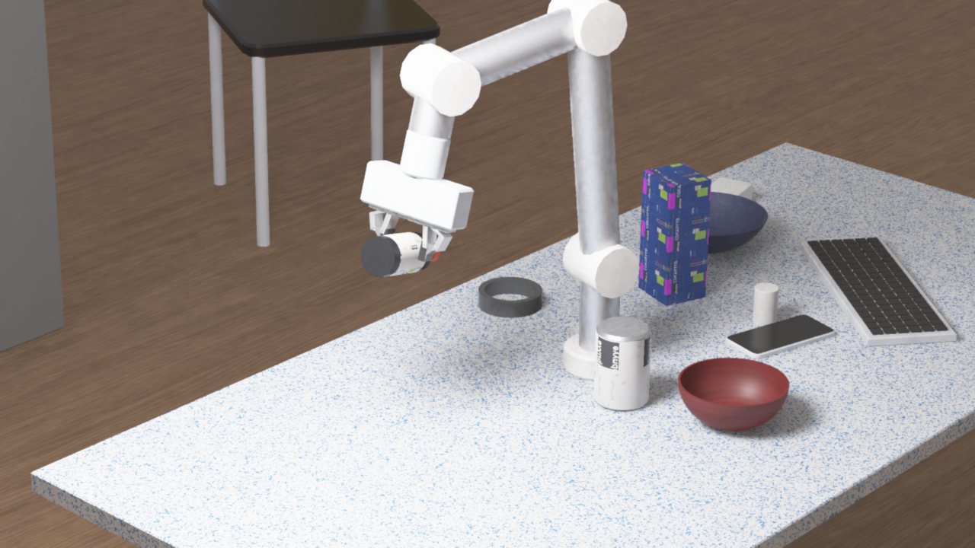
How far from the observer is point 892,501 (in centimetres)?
442.4

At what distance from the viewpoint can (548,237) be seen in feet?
18.055

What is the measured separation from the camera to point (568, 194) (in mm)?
5739

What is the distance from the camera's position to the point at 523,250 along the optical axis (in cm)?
543.6

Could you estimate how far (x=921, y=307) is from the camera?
363.5 cm

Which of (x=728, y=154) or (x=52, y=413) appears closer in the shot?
(x=52, y=413)

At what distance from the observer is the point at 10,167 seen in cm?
482.3

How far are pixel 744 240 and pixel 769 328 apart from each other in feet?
0.874

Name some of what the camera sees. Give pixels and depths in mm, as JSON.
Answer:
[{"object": "box", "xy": [674, 234], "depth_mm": 3626}, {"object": "can", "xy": [622, 364], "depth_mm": 3322}]

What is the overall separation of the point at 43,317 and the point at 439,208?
6.564 feet

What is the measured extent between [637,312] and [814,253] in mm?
340

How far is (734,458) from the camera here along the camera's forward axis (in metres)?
3.235

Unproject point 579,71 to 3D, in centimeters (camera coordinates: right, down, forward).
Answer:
(11.9, -26.4, 326.4)

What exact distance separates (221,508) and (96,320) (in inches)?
80.58

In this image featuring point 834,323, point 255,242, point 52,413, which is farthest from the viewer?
point 255,242

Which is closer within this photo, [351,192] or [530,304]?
[530,304]

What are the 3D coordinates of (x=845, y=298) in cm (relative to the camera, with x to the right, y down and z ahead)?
(52.3, 3.6, 366.6)

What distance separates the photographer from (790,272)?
378.6 cm
